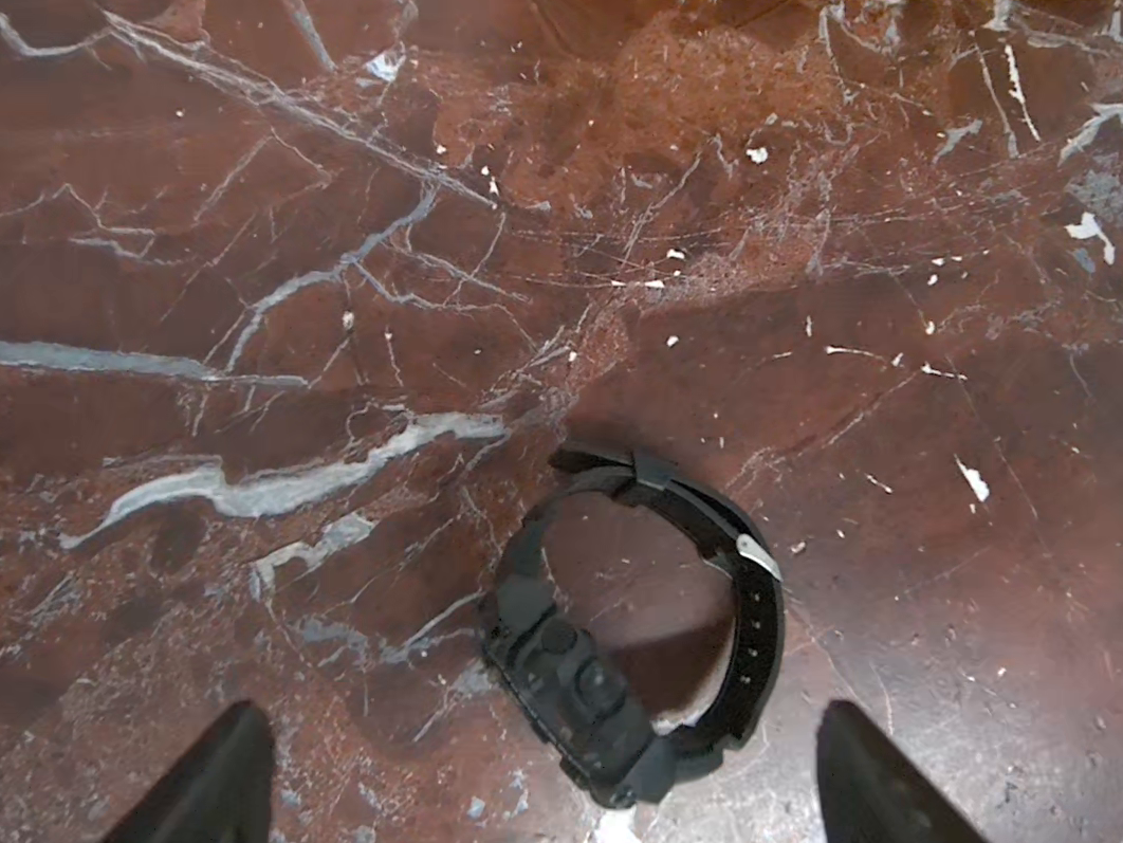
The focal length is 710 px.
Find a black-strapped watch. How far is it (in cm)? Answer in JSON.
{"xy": [623, 759], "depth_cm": 15.3}
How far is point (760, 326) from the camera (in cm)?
21.8
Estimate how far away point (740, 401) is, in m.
0.214
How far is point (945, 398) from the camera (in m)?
0.216
